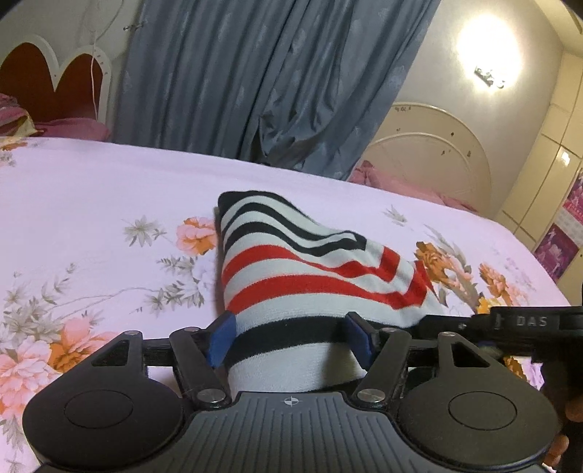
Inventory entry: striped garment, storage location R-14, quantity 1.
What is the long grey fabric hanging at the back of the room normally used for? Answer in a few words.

Covering a window

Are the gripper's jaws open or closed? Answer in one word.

Open

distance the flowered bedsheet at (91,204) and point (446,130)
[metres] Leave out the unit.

1.99

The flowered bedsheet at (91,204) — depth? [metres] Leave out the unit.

0.26

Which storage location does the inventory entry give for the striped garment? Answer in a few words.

Location R-14

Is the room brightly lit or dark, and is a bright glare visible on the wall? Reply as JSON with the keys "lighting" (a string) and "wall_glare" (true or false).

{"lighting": "bright", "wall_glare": true}

